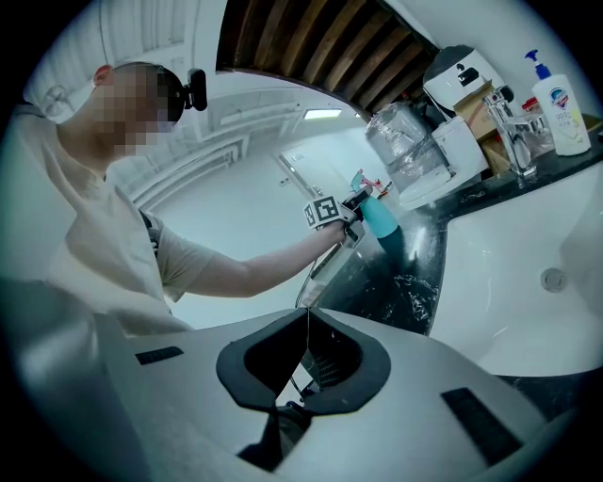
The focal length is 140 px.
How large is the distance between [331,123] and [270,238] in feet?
11.639

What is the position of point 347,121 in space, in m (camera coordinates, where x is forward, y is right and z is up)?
(3.567, 1.236, 3.649)

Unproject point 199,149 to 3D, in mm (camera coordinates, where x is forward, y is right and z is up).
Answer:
(1545, -1533, 1301)

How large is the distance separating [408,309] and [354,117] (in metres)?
5.531

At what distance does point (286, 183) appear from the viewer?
230.8 centimetres

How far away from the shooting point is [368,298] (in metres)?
0.238

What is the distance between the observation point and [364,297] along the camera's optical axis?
251 millimetres

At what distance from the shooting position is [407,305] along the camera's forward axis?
0.169 meters

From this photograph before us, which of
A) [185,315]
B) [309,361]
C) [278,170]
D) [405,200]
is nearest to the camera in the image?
[309,361]

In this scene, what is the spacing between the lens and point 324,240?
0.349 m

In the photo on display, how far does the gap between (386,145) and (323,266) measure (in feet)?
5.924

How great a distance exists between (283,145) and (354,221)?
279.4cm

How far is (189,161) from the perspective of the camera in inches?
53.14

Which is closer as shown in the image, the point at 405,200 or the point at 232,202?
the point at 405,200

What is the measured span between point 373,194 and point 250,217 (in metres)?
2.850

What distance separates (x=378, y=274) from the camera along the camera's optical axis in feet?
0.921

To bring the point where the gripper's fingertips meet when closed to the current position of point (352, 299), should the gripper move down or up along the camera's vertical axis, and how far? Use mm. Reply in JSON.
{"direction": "down", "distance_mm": 67}

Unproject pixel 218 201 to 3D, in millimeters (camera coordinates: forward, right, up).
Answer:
(1810, -1265, 549)

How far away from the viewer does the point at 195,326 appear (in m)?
1.393

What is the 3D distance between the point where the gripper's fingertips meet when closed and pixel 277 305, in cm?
197.1

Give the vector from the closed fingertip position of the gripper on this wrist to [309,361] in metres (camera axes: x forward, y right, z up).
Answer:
(0.088, 0.011, -0.148)

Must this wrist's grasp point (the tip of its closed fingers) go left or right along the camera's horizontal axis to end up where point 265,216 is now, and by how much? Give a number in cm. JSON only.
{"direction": "left", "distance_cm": 60.8}

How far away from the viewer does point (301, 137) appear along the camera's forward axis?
2.647 metres

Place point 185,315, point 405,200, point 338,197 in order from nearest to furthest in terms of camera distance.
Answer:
point 405,200, point 185,315, point 338,197

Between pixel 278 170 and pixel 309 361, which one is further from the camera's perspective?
pixel 278 170

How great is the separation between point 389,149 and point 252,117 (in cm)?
182.0

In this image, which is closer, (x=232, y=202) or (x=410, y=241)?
(x=410, y=241)
